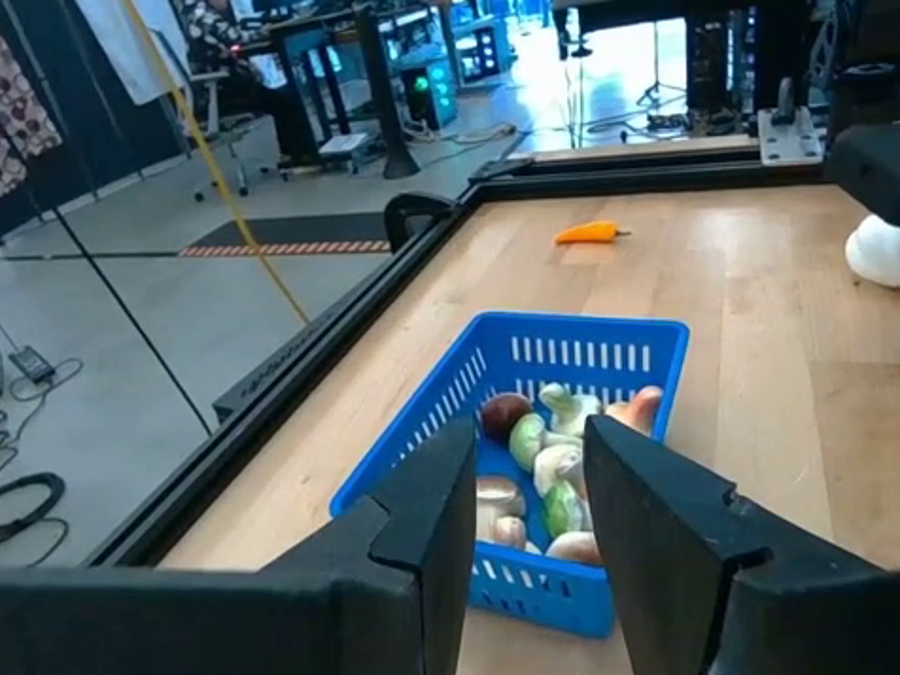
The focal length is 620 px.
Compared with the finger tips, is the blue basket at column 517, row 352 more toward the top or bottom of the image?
top
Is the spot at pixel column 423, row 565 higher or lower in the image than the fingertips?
lower
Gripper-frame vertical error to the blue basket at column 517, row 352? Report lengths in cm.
6.2 centimetres down
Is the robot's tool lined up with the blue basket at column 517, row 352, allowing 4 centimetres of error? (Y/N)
N
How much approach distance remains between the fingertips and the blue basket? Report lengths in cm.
about 21.8 centimetres
